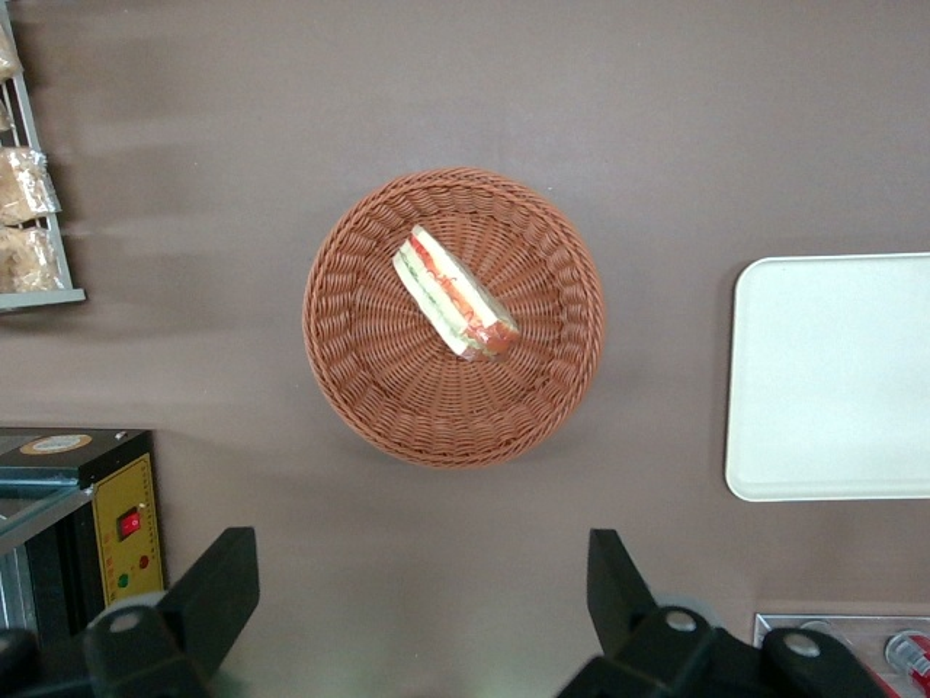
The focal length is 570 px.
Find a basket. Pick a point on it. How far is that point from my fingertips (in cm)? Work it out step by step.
Where the fingertips would meet: pixel (427, 537), depth ≈ 16.3 cm
Basket: pixel (343, 371), depth ≈ 58.2 cm
Ahead = object depth - fingertip depth = 58.2 - 16.3 = 41.9 cm
Right of the fingertips ≈ -11.7 cm
Down from the fingertips ≈ -3.7 cm
Straight-line distance = √(ahead² + right² + down²) = √(41.9² + (-11.7)² + (-3.7)²) = 43.7 cm
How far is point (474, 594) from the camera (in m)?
0.659
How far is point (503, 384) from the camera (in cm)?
60.0
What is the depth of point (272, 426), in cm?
63.1
